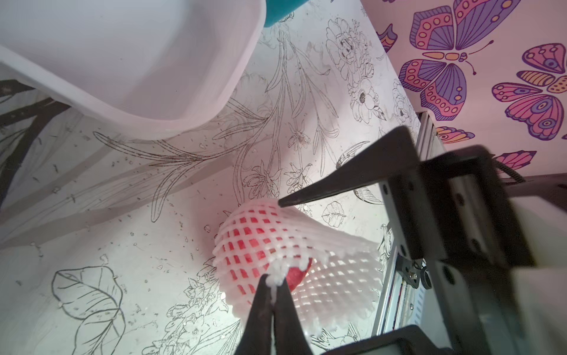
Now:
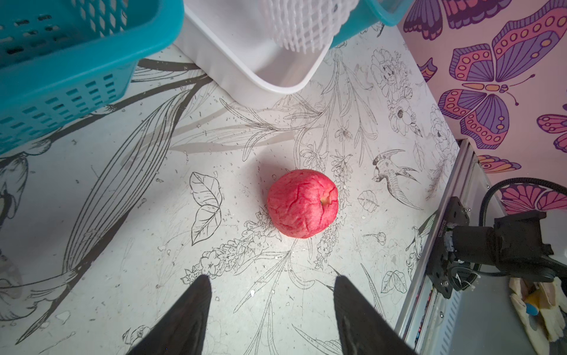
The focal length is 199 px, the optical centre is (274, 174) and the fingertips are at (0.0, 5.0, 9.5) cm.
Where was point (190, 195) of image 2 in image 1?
[56, 311]
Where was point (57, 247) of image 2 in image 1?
out of view
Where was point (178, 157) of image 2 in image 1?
[20, 257]
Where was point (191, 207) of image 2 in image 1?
[63, 330]
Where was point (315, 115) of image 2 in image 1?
[259, 124]
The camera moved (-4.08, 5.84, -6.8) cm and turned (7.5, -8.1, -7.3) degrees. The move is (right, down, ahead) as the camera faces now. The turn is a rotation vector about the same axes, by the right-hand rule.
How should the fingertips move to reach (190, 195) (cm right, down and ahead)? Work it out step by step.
Same point in image 1: (56, 311)
Lens distortion: small
With the camera's turn undone = (56, 311) rotated by (-7.5, 8.1, 7.3) degrees = (79, 303)
Parallax in x = 79 − 190 = -111 px
Pixels from centre = 79 − 274 = -195 px
Depth = (focal length × move right − pixels from centre × move ahead) ÷ parallax = (199 × (-4.08) − (-195) × (-6.8)) ÷ (-111) = (-811.92 − 1326) ÷ (-111) = -2137.92 ÷ (-111) = 19.3 cm
Right of the camera = (x − centre x) × depth ÷ focal length = (190 − 274) × 19.3 ÷ 199 = -8.1 cm
Down from the camera = (y − centre y) × depth ÷ focal length = (195 − 174) × 19.3 ÷ 199 = 2.0 cm
From the fingertips = (right, down, depth) − fingertips = (-8.1, 2.0, 19.3) − (0.0, 5.0, 9.5) = (-8.1, -3.0, 9.8) cm
Between the fingers? no
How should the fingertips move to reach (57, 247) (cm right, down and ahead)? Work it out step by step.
Same point in image 1: out of view, so can't triangulate
Depth ≈ 14.7 cm
Right of the camera ≈ -16.1 cm
Down from the camera ≈ 5.1 cm
From the fingertips = (right, down, depth) − fingertips = (-16.1, 5.1, 14.7) − (0.0, 5.0, 9.5) = (-16.1, 0.1, 5.2) cm
Between the fingers? no
